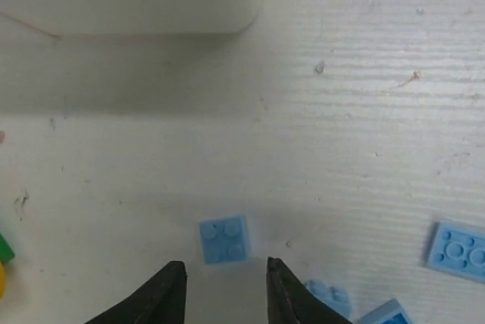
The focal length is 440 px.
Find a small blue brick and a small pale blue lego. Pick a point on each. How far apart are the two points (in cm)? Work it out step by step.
Small blue brick: at (465, 253), depth ≈ 14.9 cm
Small pale blue lego: at (224, 237), depth ≈ 16.2 cm
Offset across the image ≈ 8.3 cm
Depth offset = 16.2 - 14.9 = 1.3 cm
Distance = √(offset across the image² + depth offset²) = √(8.3² + 1.3²) = 8.4 cm
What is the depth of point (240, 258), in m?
0.16
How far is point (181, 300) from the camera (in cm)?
13.7
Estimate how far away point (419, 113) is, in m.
0.15
